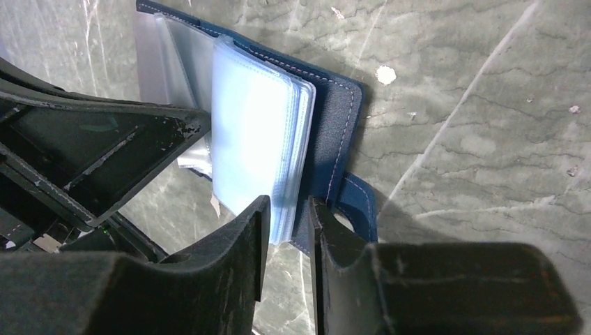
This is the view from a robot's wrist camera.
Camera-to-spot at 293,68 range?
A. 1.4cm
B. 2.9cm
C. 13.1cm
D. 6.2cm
C. 13.1cm
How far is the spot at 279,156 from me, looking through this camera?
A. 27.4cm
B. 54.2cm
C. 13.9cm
C. 13.9cm
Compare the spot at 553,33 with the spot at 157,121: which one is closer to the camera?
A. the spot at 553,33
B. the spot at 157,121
A. the spot at 553,33
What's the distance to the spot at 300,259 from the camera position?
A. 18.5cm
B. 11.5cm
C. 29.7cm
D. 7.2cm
A. 18.5cm
